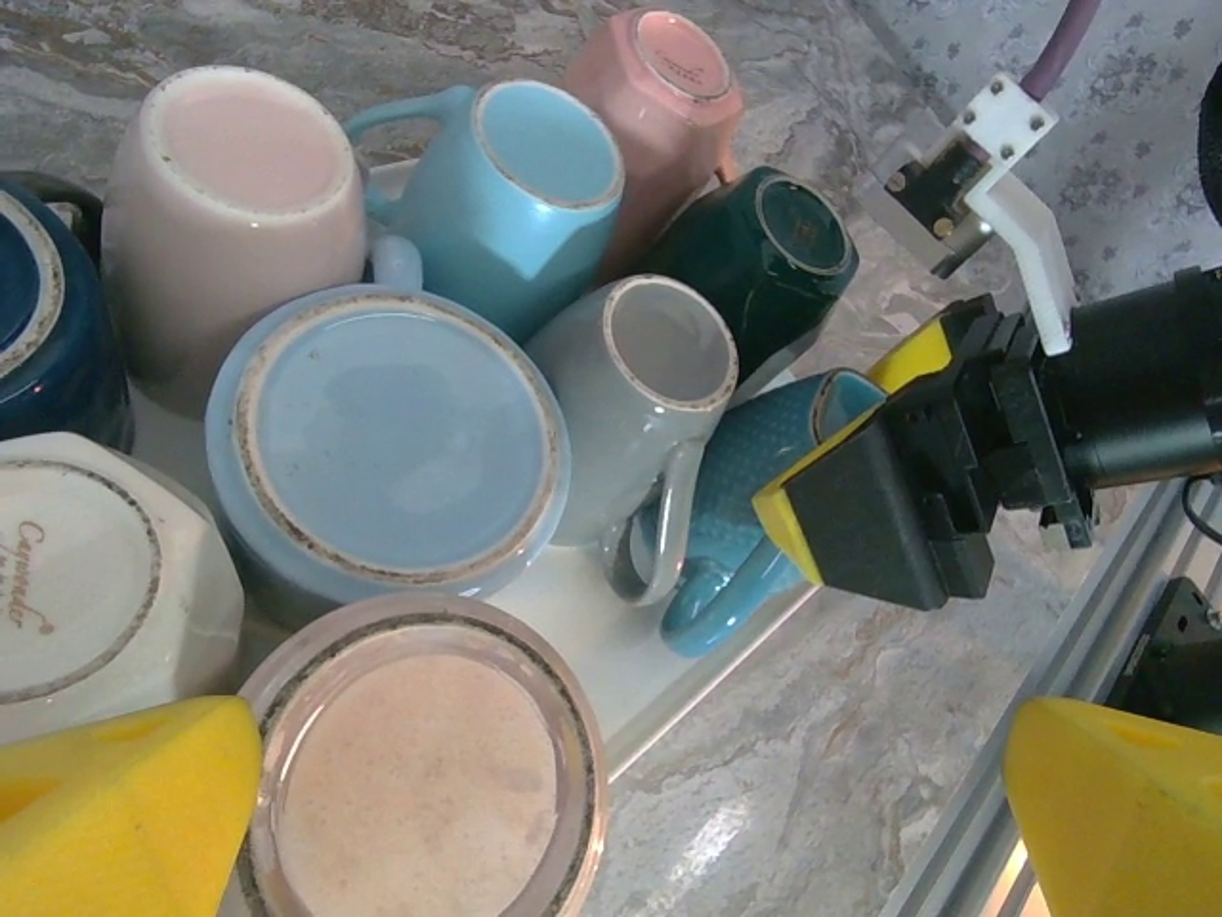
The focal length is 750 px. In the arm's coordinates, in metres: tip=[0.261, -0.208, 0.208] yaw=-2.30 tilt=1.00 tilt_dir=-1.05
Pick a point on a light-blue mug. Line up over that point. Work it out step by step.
Light-blue mug: at (736, 568)
Where the gripper would land: (469, 782)
Gap right in the picture ≈ 0.113 m
Gap up in the picture ≈ 0.084 m
Picture right, in the arm's axes = (cos(yaw), sin(yaw)) = (cos(-2.30), sin(-2.30)) = (-0.666, -0.746)
Picture up, in the arm's axes = (-sin(yaw), cos(yaw)) = (0.746, -0.666)
Move = gap right · picture right + gap up · picture up = 0.113 · (-0.666, -0.746) + 0.084 · (0.746, -0.666) = (-0.013, -0.140) m
Target = tip + move = (0.261, -0.208) + (-0.013, -0.140) = (0.248, -0.348) m
Distance to move = √((-0.013)² + (-0.140)²) = 0.141 m
Lined up already (within 0.02 m)? 0.141 ≥ 0.02, so no
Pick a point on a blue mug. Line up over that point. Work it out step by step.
Blue mug: at (62, 363)
Where the gripper would land: (469, 782)
Gap right in the picture ≈ -0.103 m
Gap up in the picture ≈ 0.092 m
Picture right, in the arm's axes = (cos(yaw), sin(yaw)) = (cos(-2.30), sin(-2.30)) = (-0.666, -0.746)
Picture up, in the arm's axes = (-sin(yaw), cos(yaw)) = (0.746, -0.666)
Move = gap right · picture right + gap up · picture up = -0.103 · (-0.666, -0.746) + 0.092 · (0.746, -0.666) = (0.137, 0.016) m
Target = tip + move = (0.261, -0.208) + (0.137, 0.016) = (0.398, -0.192) m
Distance to move = √(0.137² + 0.016²) = 0.138 m
Lined up already (within 0.02 m)? 0.138 ≥ 0.02, so no
